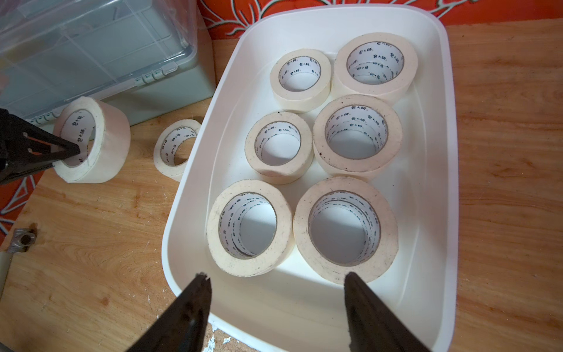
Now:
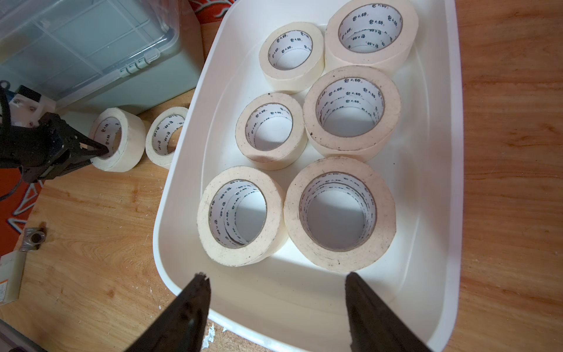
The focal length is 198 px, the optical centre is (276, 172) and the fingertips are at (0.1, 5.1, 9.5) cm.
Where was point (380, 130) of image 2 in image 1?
[384, 155]
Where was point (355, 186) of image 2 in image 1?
[359, 204]
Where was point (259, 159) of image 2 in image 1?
[267, 173]
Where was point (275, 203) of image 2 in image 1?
[285, 217]
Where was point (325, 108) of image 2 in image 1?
[331, 130]
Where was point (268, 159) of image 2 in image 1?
[276, 174]
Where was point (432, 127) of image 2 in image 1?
[429, 155]
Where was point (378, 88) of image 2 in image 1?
[382, 117]
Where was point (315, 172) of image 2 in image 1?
[324, 190]
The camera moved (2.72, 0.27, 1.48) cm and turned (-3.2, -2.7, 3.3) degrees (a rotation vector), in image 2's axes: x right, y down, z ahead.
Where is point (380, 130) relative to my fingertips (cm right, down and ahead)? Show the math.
Same point in image 1: (384, 155)
Lens distortion: small
Corrected for the turn = (384, 155) rotated by (3.2, 2.7, -3.3) degrees = (396, 136)
Shift in x = 396 − 380 = 16 px
Pixels from centre = 396 − 276 = 120 px
Depth = (focal length × move right − pixels from centre × move ahead) ÷ shift = (198 × 2.72 − 120 × 1.48) ÷ 16 = (538.56 − 177.6) ÷ 16 = 360.96 ÷ 16 = 22.6 cm
Right of the camera ≈ 11.9 cm
Down from the camera ≈ -4.5 cm
Offset = (right, down, depth) − fingertips = (11.9, -4.5, 22.6) − (0.1, 5.1, 9.5) = (11.8, -9.6, 13.1) cm
Between the fingers? no
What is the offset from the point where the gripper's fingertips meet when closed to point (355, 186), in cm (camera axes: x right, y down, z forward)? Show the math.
Same point in image 1: (359, 204)
Lens distortion: small
Corrected for the turn = (359, 204) rotated by (3.2, 2.7, -3.3) degrees = (371, 188)
Shift in x = 371 − 355 = 16 px
Pixels from centre = 371 − 276 = 95 px
Depth = (focal length × move right − pixels from centre × move ahead) ÷ shift = (198 × 2.72 − 95 × 1.48) ÷ 16 = (538.56 − 140.6) ÷ 16 = 397.96 ÷ 16 = 24.9 cm
Right of the camera ≈ 10.0 cm
Down from the camera ≈ 1.6 cm
Offset = (right, down, depth) − fingertips = (10.0, 1.6, 24.9) − (0.1, 5.1, 9.5) = (9.9, -3.5, 15.4) cm
Between the fingers? no
